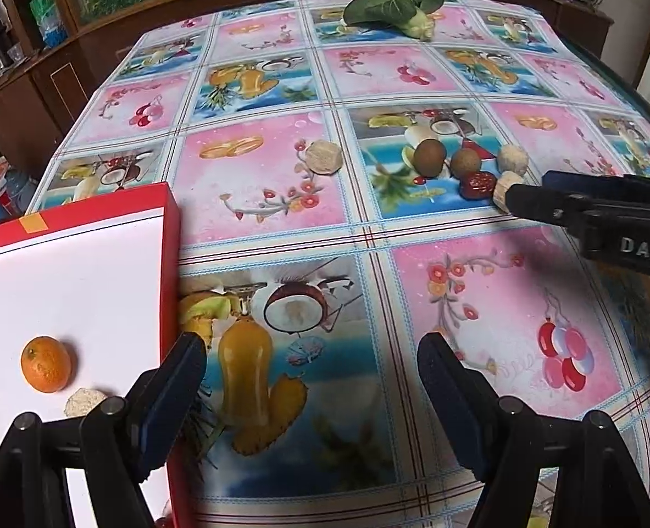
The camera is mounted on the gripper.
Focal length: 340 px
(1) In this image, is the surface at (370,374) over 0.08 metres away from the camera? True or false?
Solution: true
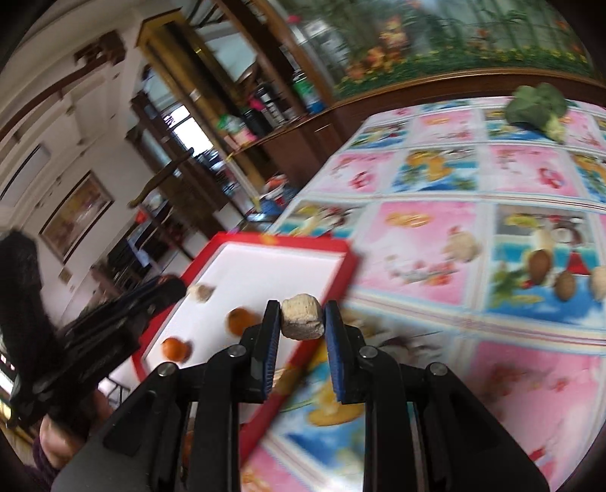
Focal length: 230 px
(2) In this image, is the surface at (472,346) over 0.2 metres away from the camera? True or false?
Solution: false
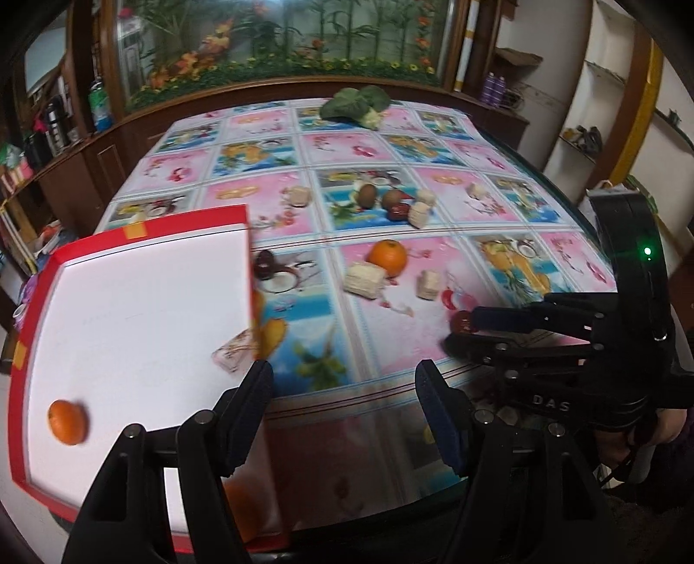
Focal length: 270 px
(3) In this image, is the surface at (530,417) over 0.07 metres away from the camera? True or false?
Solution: true
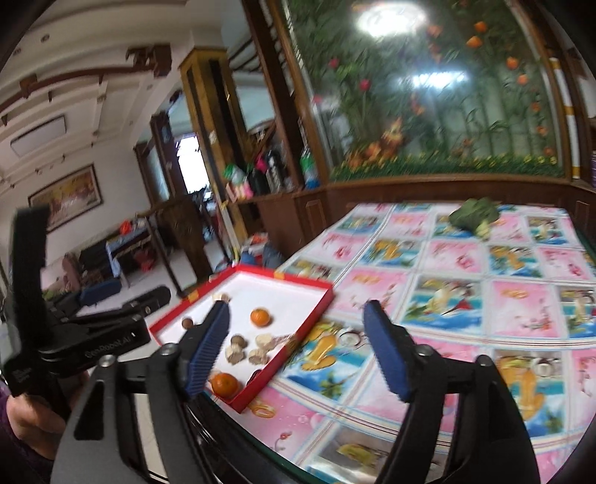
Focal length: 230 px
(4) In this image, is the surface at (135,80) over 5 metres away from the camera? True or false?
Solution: false
